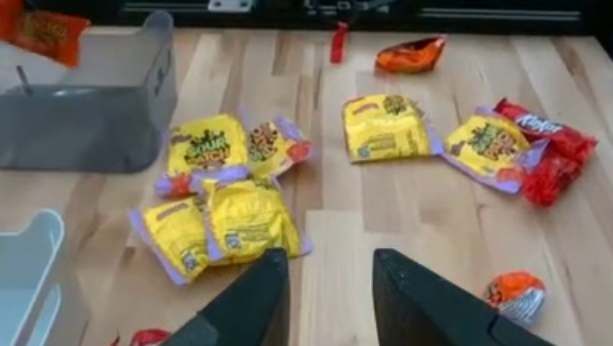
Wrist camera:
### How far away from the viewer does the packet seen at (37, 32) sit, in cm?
Roughly 32.2 centimetres.

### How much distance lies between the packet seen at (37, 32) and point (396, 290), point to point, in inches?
Somewhere around 12.5 inches.

